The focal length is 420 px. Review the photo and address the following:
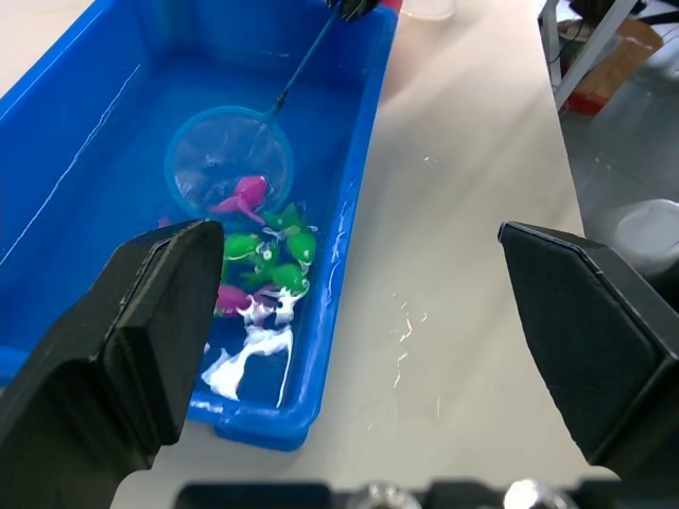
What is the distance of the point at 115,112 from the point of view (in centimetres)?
28.5

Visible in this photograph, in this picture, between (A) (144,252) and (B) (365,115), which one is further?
(B) (365,115)

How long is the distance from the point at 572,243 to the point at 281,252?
0.181 metres

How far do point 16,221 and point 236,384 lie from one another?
0.152 meters

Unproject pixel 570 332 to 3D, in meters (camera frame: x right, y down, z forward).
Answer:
(0.041, 0.014, 0.074)

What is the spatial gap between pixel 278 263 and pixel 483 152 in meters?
0.243

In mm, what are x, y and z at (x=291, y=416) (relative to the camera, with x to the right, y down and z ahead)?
(-18, 61, 155)

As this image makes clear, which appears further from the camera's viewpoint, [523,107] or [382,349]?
[523,107]

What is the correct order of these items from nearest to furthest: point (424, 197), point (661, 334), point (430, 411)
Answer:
1. point (661, 334)
2. point (430, 411)
3. point (424, 197)

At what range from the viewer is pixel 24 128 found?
0.719 feet

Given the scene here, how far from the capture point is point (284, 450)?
0.209 m

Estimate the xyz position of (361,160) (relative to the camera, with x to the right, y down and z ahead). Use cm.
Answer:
(1.2, -5.0, 22.6)

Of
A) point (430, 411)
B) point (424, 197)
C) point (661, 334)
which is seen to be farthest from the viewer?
point (424, 197)

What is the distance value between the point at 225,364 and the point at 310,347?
0.061 metres

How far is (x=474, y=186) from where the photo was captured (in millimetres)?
354

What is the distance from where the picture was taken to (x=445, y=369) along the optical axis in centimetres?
25.6

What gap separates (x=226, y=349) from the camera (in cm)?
21.4

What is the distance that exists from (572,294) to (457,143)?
335mm

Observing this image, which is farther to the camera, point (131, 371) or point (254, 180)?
point (254, 180)

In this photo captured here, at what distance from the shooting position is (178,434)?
70 millimetres

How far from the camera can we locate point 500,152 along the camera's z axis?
38.4 cm

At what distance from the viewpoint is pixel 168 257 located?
0.067 meters

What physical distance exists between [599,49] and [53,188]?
1.234 m
